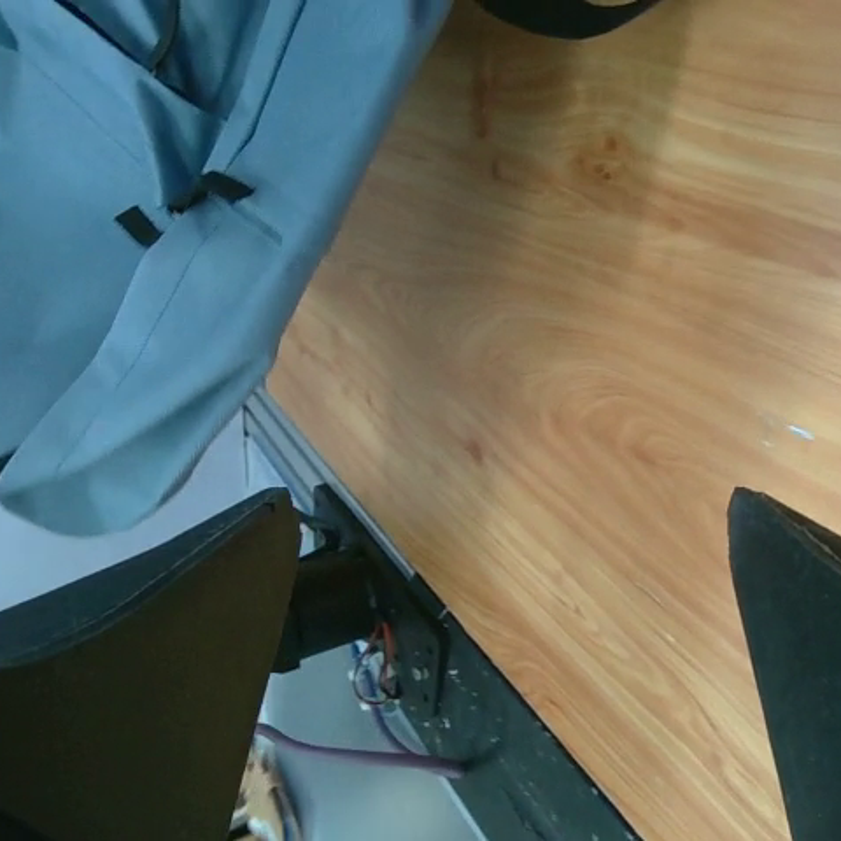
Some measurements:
How much do the fingers need to go left or right to get in line with the bag at column 53, row 281 in inches?

Left: 7.1 in

How far forward along the gripper's pointing direction does the bag at column 53, row 281 sit relative to the gripper's fingertips in inches?

~6.0 in

